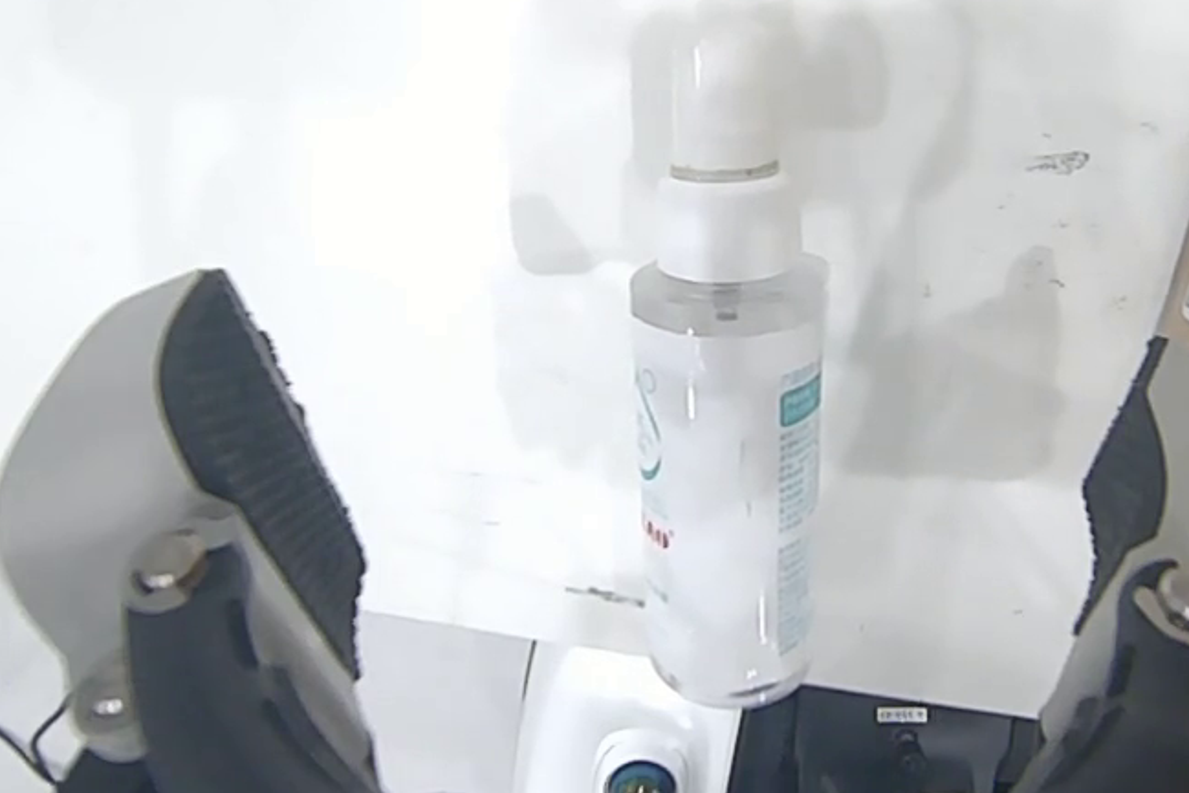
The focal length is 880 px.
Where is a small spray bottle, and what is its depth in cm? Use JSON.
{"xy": [733, 297], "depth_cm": 16.8}
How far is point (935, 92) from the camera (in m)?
0.18
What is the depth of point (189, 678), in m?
0.07
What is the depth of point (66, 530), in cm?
8.5
